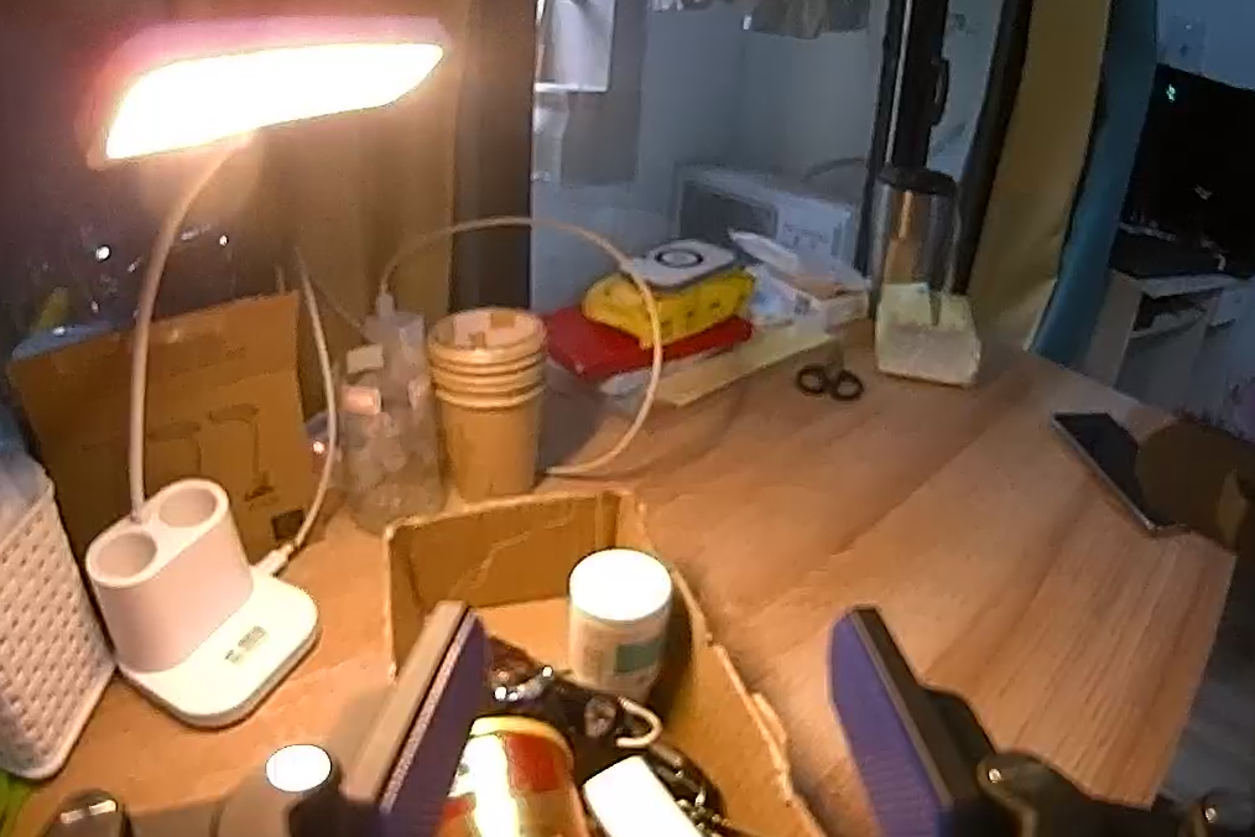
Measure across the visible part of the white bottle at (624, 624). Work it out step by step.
Actual size ≈ 4.3 cm
Endpoints: (568, 616), (670, 631)
Size in pixels = sqrt((670 - 568)^2 + (631 - 616)^2) = 103 px
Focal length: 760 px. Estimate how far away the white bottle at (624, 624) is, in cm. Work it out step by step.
Depth = focal length * actual size / size in pixels = 760 * 4.3 / 103 = 31.7 cm
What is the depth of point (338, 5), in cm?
40.8
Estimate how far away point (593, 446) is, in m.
0.555
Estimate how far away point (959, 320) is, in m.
0.642
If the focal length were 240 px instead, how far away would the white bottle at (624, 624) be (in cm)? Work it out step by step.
Depth = focal length * actual size / size in pixels = 240 * 4.3 / 103 = 10.0 cm
